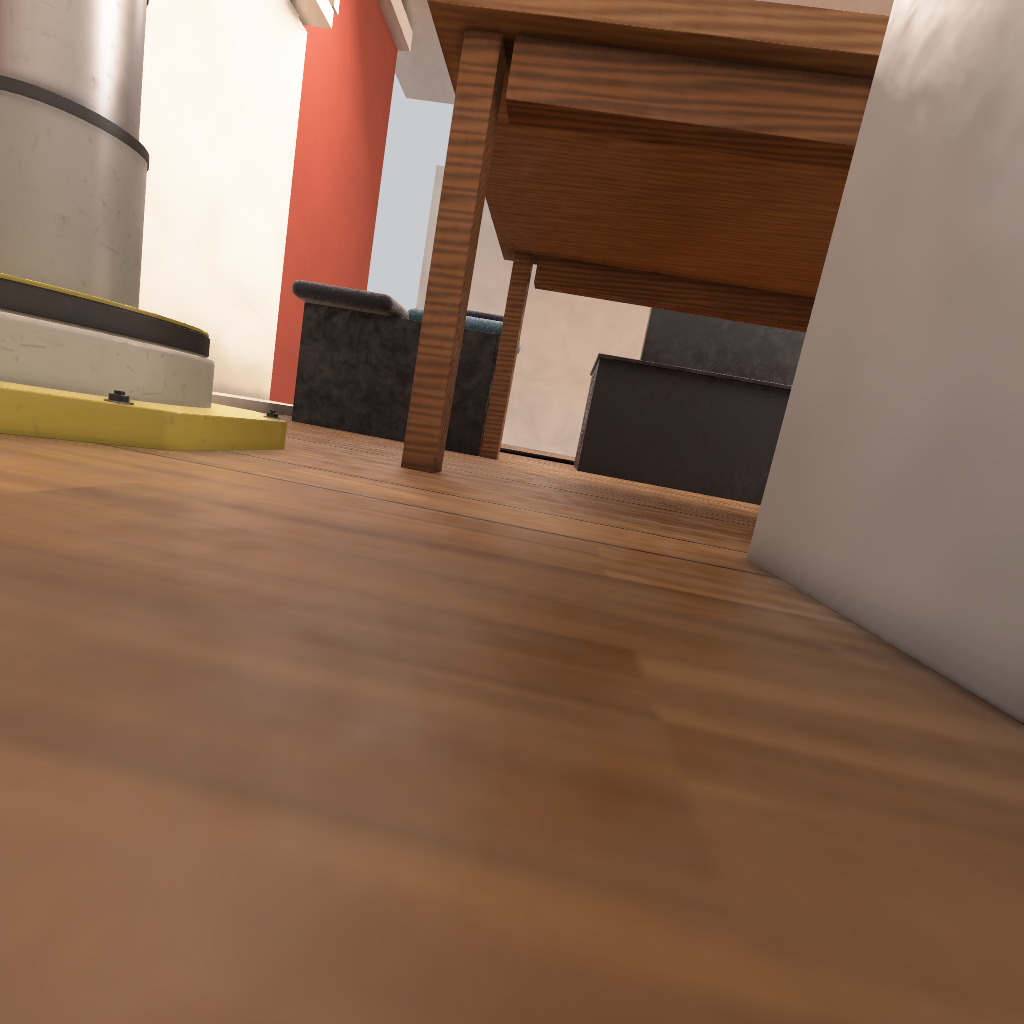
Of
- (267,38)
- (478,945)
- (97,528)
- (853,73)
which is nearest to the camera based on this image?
(478,945)

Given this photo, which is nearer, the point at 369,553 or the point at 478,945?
the point at 478,945

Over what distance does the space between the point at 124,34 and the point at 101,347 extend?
0.415 m

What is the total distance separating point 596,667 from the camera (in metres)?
0.200

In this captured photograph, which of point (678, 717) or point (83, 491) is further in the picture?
point (83, 491)

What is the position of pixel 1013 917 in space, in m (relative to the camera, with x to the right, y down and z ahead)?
(0.115, 0.093, 0.111)

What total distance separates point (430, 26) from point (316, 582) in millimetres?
5027

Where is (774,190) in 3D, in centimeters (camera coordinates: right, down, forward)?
(55.1, -67.5, 101.1)

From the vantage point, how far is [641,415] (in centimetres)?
196.2

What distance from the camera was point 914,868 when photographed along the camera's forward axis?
12.0cm

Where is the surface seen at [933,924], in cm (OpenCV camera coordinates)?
(9.2, 9.0, 10.5)

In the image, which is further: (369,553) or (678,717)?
(369,553)

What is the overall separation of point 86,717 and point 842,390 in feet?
1.705

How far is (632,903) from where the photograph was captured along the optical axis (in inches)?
3.80

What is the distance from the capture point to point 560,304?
5.655m

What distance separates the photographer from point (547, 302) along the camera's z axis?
223.06 inches

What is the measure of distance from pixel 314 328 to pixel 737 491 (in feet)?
5.697

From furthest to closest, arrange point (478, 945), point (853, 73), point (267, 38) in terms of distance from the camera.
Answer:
point (267, 38) > point (853, 73) > point (478, 945)

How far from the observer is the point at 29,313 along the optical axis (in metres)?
0.535

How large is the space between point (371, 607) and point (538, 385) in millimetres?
5813

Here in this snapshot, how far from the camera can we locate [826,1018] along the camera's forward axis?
3.23 inches

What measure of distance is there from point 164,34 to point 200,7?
0.218 metres

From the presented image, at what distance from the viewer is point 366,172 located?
358.7 centimetres
